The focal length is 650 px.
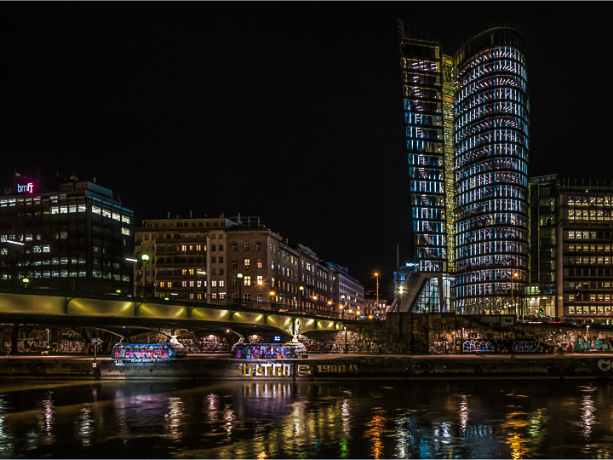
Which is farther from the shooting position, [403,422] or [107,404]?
[107,404]

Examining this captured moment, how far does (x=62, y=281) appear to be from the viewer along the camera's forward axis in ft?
161

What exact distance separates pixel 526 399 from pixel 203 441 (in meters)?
27.8

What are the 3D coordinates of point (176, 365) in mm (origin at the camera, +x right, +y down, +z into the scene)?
(-13625, 14228, 68950)

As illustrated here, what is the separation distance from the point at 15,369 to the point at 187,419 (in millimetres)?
40649

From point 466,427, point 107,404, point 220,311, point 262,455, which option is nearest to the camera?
point 262,455

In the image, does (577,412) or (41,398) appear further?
(41,398)

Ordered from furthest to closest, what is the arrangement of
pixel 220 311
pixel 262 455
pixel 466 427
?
pixel 220 311, pixel 466 427, pixel 262 455

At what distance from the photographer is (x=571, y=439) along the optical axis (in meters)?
32.8

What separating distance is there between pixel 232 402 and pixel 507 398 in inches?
845

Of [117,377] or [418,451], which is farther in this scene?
[117,377]

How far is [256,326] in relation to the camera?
253ft

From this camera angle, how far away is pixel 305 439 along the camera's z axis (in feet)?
111

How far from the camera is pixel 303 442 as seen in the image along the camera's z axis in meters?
33.2

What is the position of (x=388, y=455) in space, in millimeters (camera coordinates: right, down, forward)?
(3850, 10533, 30031)

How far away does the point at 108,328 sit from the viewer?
74.6m

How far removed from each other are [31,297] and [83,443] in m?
16.6

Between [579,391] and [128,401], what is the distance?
1480 inches

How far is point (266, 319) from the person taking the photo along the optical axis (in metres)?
78.8

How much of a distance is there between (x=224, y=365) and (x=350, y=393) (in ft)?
61.2

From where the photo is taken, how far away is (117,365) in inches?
2761

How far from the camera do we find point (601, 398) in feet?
165

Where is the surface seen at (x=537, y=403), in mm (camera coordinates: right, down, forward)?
(17093, 12822, 46881)
